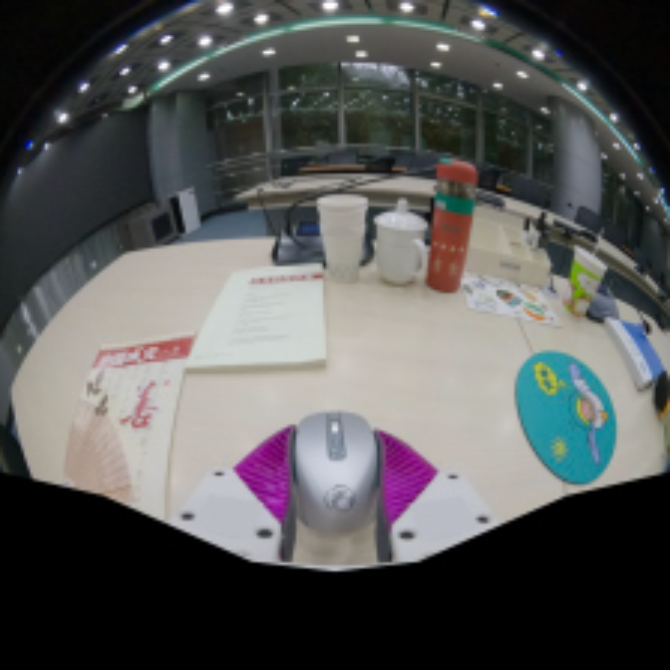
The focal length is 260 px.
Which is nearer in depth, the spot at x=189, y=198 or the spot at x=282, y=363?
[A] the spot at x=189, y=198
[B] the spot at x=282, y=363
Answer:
B
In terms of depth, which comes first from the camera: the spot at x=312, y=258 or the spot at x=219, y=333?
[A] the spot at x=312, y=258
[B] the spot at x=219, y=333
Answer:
B
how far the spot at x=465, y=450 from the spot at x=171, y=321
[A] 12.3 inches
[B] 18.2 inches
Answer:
B
